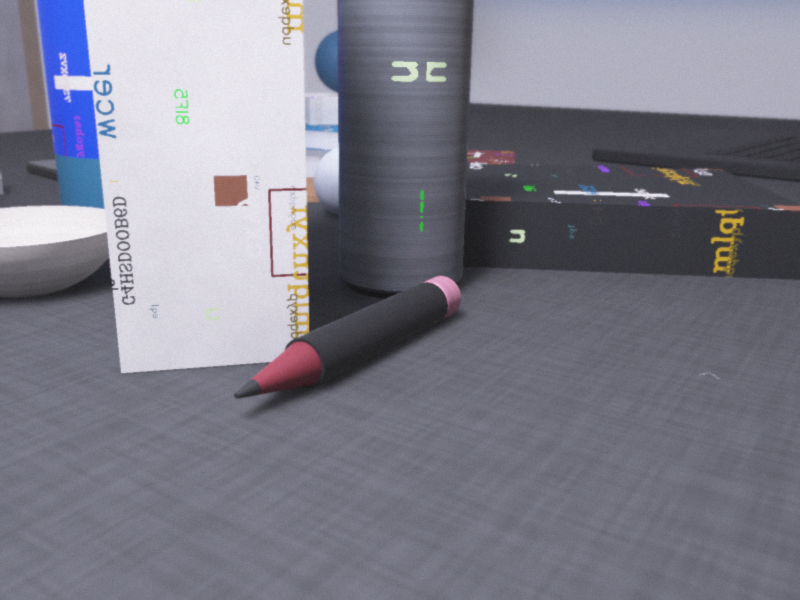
> Range to pixel (555,167)?
about 467mm
> From where this photo was taken, how far away is pixel (417,203)?
about 296mm
> Is the marker at pixel (355,338) nearer than 180mm to the camera or not?
no
> The book at pixel (628,221) — depth?
about 350mm
> At what distance from the camera does pixel (441,292) appear?
about 278mm
> In terms of distance from the camera, by what margin does pixel (332,69) exceed pixel (60,310)?
about 386mm
